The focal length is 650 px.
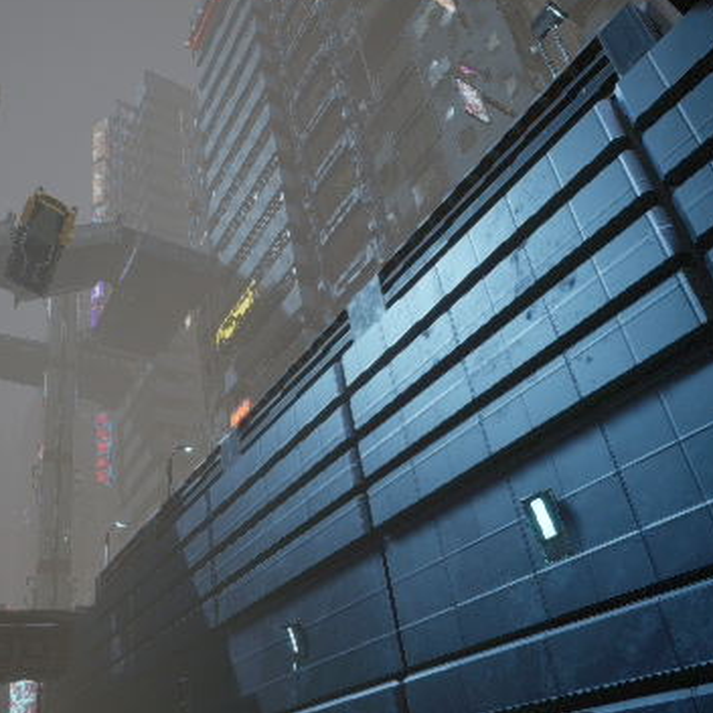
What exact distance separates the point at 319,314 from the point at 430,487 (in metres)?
26.4

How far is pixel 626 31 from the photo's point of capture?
31.6 feet

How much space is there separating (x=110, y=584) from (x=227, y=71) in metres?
40.9

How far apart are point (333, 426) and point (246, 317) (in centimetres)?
2801

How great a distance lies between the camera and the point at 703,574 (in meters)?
6.72

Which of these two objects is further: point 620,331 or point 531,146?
point 531,146

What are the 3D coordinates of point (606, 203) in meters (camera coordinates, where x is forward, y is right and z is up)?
(8.55, 3.01, 1.77)

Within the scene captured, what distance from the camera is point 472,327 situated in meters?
9.86

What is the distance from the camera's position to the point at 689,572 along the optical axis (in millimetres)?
6680

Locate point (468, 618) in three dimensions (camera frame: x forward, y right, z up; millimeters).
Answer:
(8698, 1577, -3688)

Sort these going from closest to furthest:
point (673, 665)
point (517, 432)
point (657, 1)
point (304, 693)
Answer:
point (673, 665) < point (517, 432) < point (304, 693) < point (657, 1)

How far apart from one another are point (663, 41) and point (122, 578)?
64.2ft

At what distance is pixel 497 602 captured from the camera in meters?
8.40

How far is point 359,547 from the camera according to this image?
1098 cm

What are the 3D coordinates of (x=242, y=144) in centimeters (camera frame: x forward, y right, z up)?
(4743, -802, 1407)

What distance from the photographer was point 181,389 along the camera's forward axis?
194 ft

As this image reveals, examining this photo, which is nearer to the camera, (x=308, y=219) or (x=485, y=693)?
(x=485, y=693)

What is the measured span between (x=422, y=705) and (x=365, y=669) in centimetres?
166

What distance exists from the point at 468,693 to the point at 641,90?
778cm

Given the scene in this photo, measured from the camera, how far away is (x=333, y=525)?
11.4m

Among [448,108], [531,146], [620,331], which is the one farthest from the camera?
[448,108]

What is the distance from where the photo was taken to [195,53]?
59777 mm

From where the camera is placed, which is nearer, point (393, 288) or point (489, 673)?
point (489, 673)
